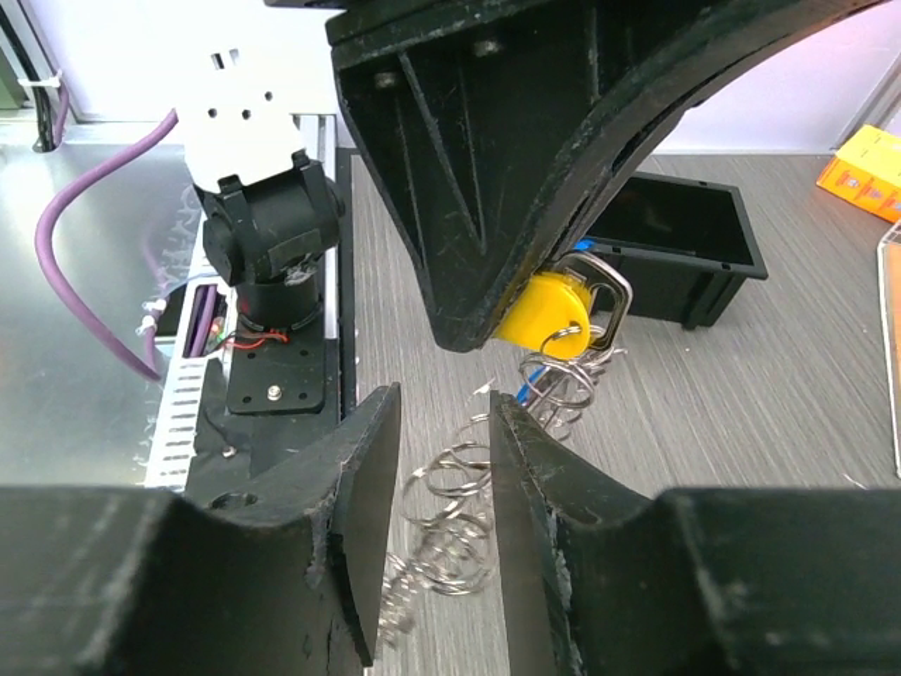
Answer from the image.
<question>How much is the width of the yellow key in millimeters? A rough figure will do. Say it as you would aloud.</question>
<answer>Twenty millimetres.</answer>
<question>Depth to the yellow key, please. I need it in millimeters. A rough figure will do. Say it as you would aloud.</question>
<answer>One hundred thirty-four millimetres.</answer>
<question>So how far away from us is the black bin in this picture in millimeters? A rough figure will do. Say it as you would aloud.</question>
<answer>Five hundred forty-four millimetres.</answer>
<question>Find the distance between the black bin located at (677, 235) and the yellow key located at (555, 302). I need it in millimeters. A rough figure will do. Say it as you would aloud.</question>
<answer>Four hundred sixty-five millimetres.</answer>
